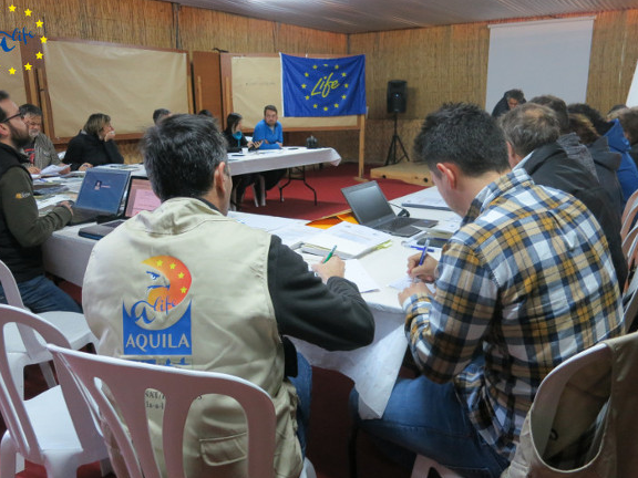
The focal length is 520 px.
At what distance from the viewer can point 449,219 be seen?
235 cm

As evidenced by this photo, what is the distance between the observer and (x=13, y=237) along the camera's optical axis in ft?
6.74

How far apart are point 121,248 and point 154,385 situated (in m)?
0.30

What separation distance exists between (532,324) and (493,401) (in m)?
0.20

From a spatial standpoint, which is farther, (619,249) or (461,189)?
(619,249)

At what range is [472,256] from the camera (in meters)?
0.99

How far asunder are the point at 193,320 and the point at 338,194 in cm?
631

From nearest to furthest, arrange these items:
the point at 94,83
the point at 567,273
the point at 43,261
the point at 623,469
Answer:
1. the point at 623,469
2. the point at 567,273
3. the point at 43,261
4. the point at 94,83

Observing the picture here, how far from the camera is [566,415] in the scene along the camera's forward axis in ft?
2.87

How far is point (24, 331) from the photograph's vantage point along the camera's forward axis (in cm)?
166

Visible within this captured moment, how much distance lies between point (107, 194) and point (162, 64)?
16.2 ft

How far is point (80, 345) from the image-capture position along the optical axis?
177 cm

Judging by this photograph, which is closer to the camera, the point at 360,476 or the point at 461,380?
the point at 461,380

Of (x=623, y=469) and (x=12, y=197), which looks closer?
(x=623, y=469)

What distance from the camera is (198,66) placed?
23.7 feet

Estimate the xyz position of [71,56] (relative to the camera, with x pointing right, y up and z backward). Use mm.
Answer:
(-2760, 2029, -5787)

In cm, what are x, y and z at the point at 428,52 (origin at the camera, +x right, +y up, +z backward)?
(193, 331, -939)

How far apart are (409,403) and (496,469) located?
0.24m

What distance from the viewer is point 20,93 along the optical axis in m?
5.38

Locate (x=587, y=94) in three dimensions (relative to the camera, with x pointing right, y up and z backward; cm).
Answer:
(409, 220, -811)

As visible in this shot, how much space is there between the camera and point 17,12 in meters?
5.38

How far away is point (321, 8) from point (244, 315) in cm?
722

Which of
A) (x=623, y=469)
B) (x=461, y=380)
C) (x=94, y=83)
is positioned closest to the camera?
(x=623, y=469)
